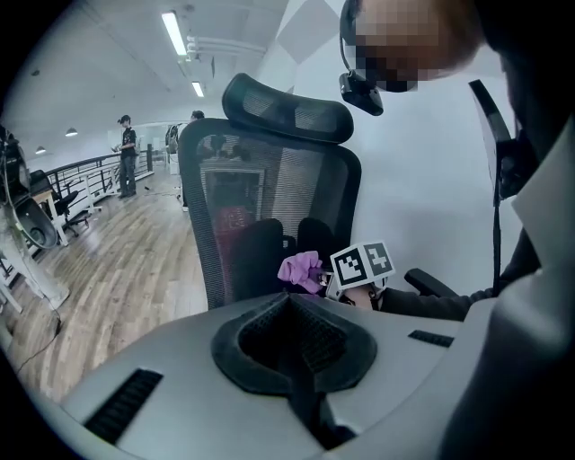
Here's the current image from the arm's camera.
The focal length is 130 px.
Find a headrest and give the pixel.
column 288, row 104
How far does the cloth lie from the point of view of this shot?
~0.351m
